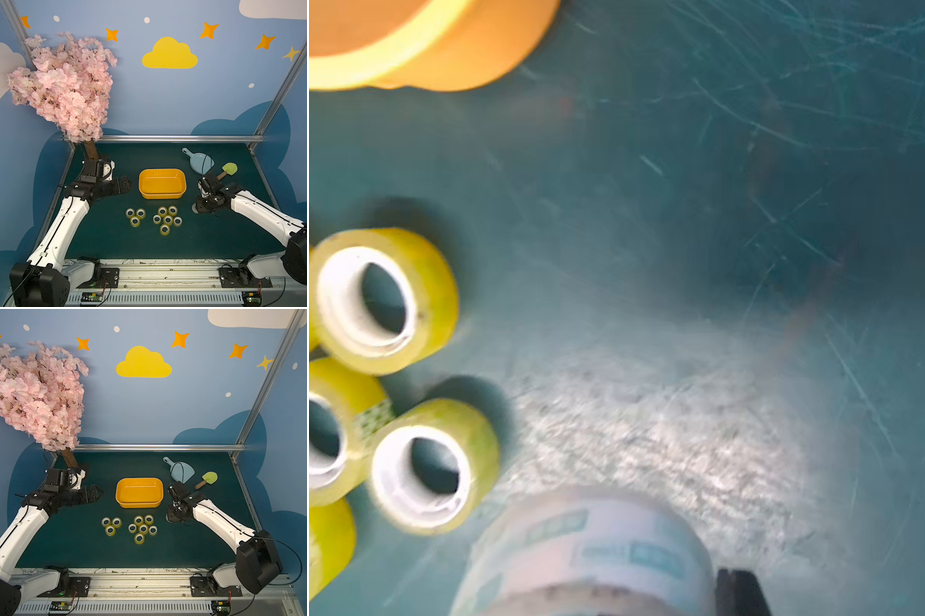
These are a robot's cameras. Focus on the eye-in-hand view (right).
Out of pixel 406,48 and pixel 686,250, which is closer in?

pixel 406,48

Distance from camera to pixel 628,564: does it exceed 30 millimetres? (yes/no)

Yes.

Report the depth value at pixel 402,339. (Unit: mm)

187

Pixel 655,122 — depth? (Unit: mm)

172

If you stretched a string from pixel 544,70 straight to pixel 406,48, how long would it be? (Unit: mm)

63

